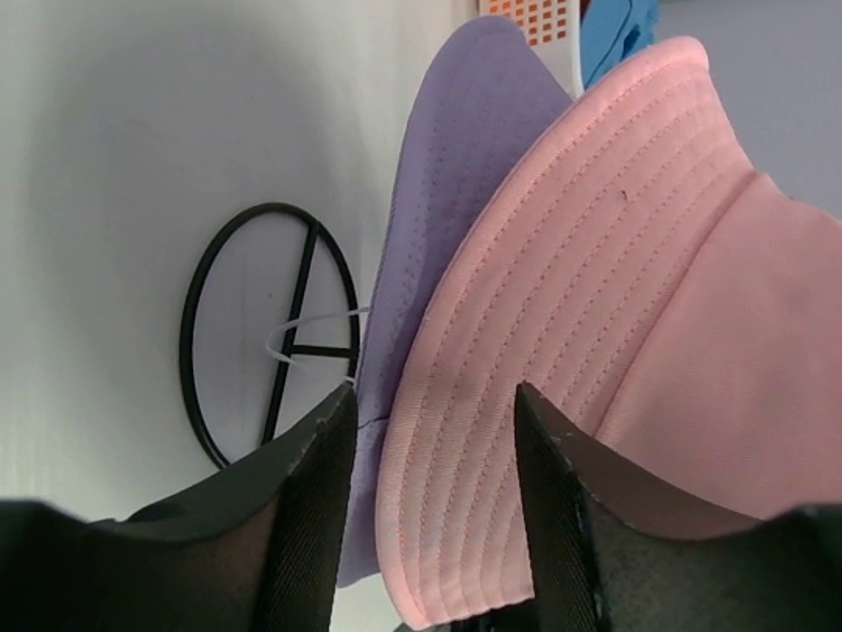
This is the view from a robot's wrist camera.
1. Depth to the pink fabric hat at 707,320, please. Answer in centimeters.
17.4
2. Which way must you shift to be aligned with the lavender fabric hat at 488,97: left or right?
right
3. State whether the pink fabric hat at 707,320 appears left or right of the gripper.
right
